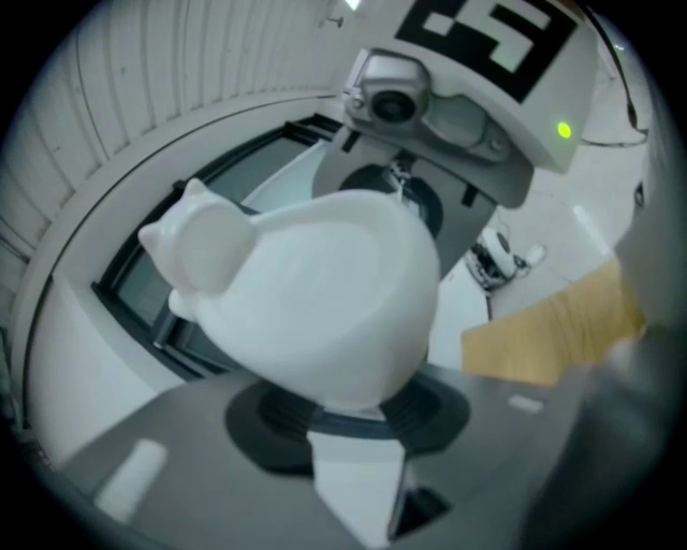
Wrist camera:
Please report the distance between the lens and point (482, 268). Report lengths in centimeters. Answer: 103.4 centimeters from the camera.
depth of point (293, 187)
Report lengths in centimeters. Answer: Roughly 128.4 centimeters from the viewpoint.
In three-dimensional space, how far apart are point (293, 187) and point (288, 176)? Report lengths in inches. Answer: Estimated: 6.5 inches.
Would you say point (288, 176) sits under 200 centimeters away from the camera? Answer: yep
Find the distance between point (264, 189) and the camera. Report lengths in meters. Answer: 1.168 meters from the camera.
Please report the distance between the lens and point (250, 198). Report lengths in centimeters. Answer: Around 109.1 centimeters.
